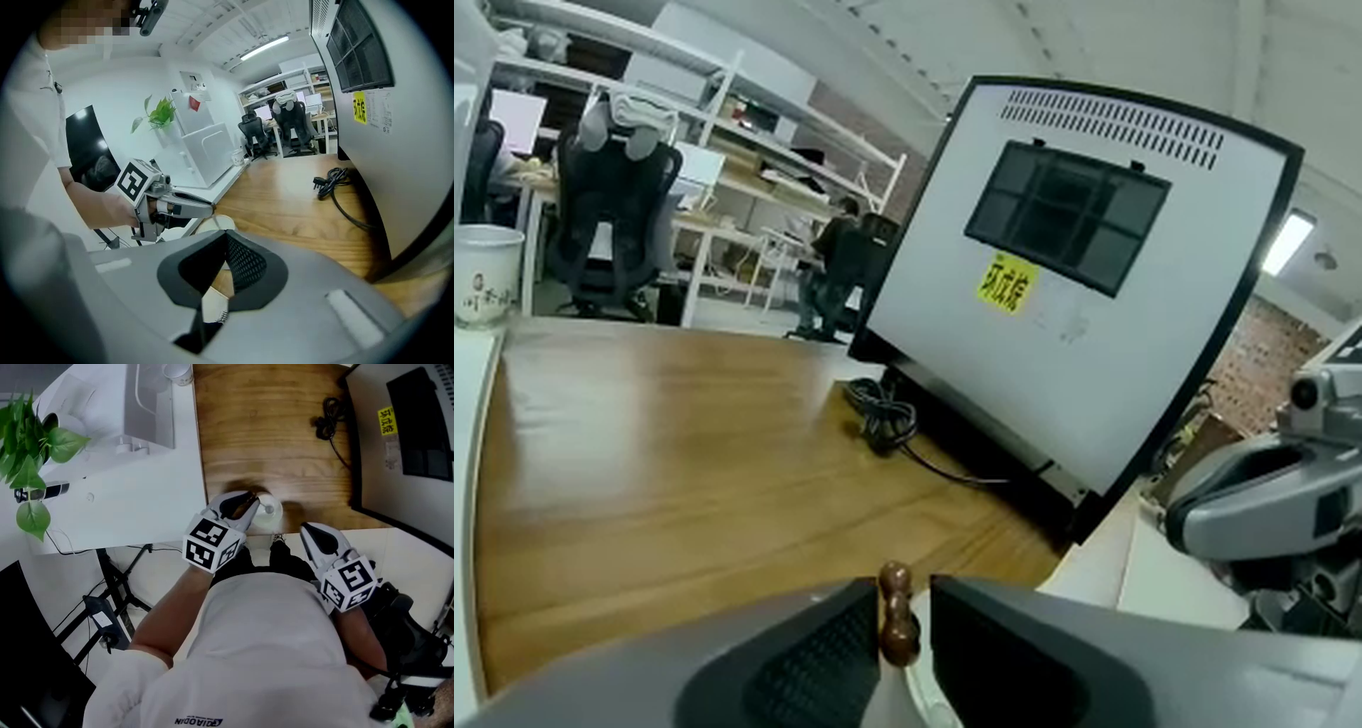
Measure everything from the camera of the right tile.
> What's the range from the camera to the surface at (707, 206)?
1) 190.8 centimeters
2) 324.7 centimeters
1) 190.8 centimeters
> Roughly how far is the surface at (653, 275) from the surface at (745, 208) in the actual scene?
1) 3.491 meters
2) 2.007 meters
2) 2.007 meters
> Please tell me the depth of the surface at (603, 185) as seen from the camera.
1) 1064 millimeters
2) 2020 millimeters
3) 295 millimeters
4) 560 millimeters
1) 1064 millimeters
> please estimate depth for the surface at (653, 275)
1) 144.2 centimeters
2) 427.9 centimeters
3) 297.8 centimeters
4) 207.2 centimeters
1) 144.2 centimeters
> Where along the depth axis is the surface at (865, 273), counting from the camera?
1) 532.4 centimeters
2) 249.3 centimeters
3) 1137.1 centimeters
2) 249.3 centimeters
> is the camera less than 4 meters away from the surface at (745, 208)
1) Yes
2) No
1) Yes
